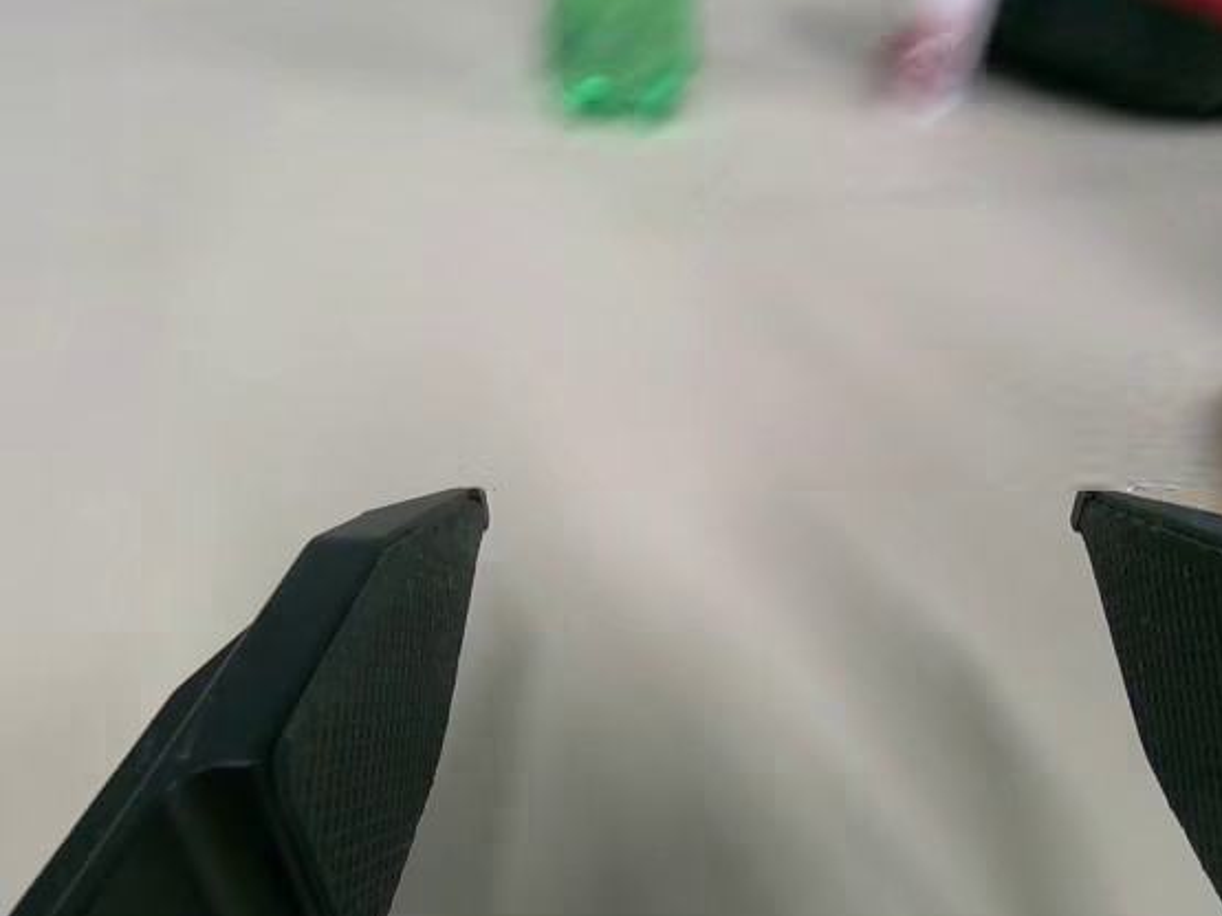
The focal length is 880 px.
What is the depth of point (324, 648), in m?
0.064
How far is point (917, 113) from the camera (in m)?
0.405
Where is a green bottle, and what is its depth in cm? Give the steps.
Position in the image: (628, 18)
Edges: (544, 19), (696, 26)
Size in pixels = √((696 − 544)² + (26 − 19)²) = 152 px
True size ≈ 5.9 cm
Depth = focal length × true size ÷ size in pixels = 880 × 5.9 ÷ 152 = 34.2 cm
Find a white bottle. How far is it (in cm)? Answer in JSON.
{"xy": [952, 18], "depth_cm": 37.8}
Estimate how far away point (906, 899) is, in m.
0.122
